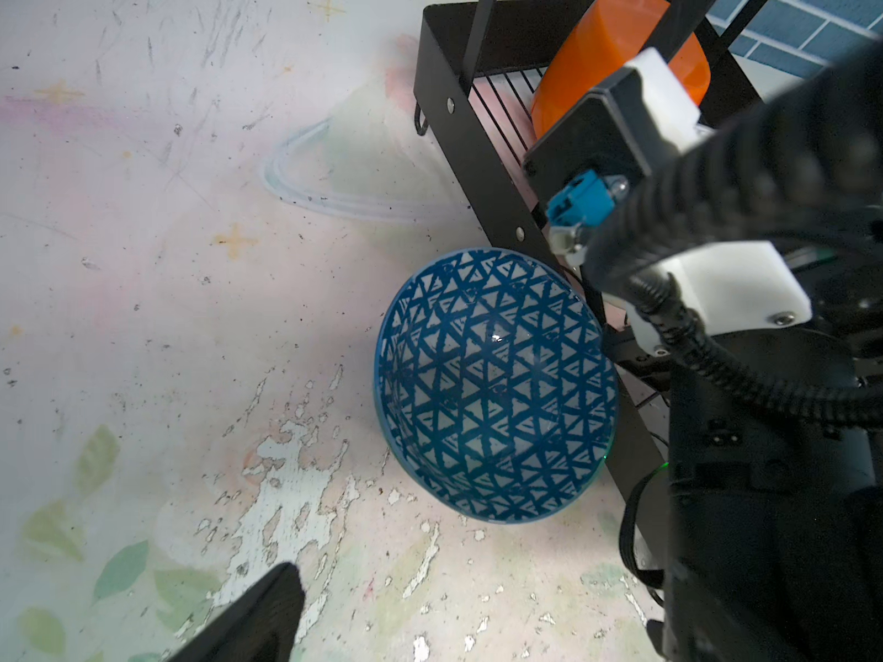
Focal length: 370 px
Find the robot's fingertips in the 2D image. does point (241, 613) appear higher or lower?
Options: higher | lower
lower
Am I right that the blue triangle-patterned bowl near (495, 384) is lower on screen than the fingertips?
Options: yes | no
no
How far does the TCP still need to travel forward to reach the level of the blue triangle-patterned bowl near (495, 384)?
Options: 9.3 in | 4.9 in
4.9 in
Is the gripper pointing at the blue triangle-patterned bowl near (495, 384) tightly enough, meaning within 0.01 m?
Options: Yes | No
No
